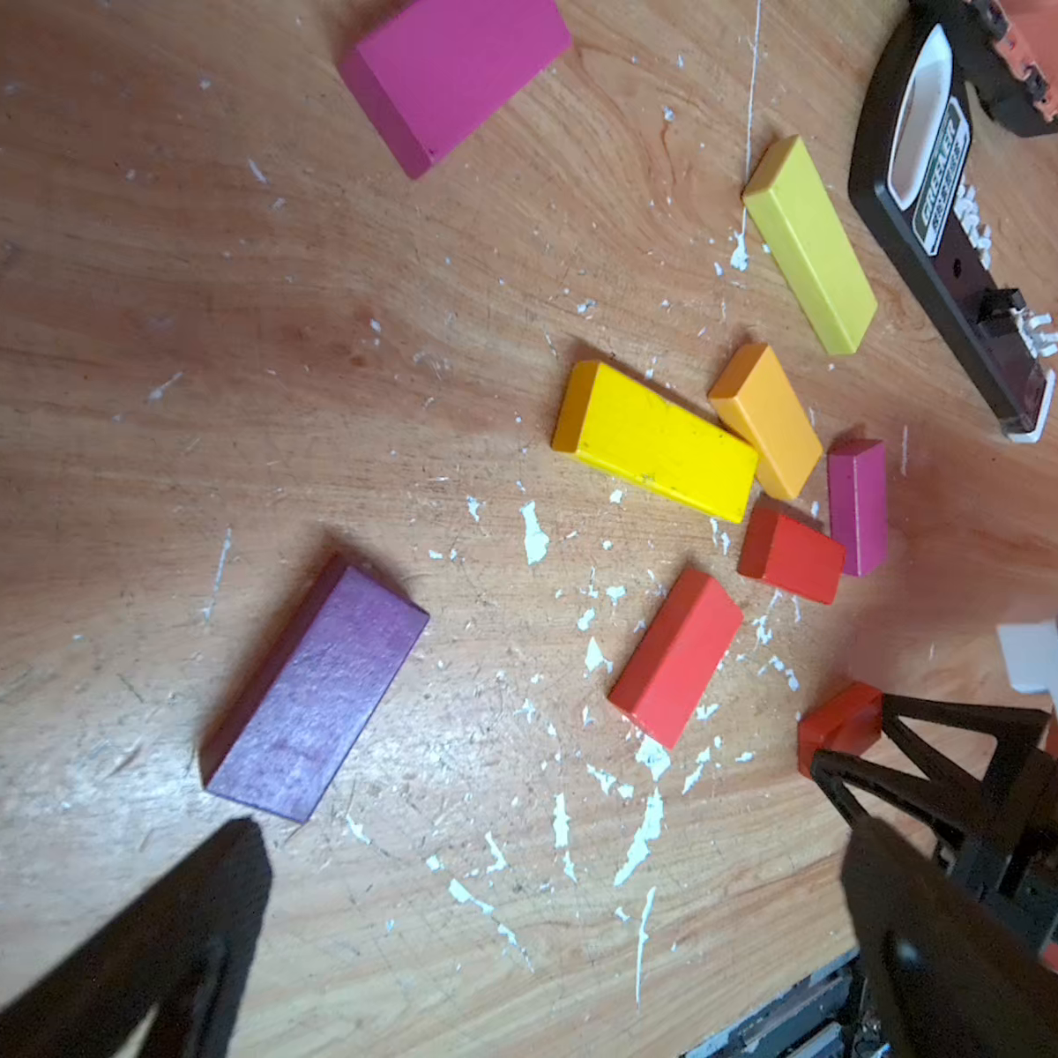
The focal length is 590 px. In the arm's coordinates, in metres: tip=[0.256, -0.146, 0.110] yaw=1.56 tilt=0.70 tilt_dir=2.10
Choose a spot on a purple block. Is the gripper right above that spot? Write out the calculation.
Purple block: at (318, 687)
Spot straight below the gripper: (377, 680)
Offset right in the image ≈ -0.015 m
Offset up in the image ≈ 0.002 m
Image right, in the arm's axes = (cos(yaw), sin(yaw)) = (cos(1.56), sin(1.56)) = (0.011, 1.000)
Image up, in the arm's axes = (-sin(yaw), cos(yaw)) = (-1.000, 0.011)
Move = offset right * image right + offset up * image up = -0.015 * (0.011, 1.000) + 0.002 * (-1.000, 0.011) = (-0.002, -0.015) m
Target = tip + move = (0.256, -0.146) + (-0.002, -0.015) = (0.254, -0.161) m
Length of the move = sqrt((-0.002)^2 + (-0.015)^2) = 0.015 m
Lined up (within 0.02 m)? 0.015 < 0.02, so yes
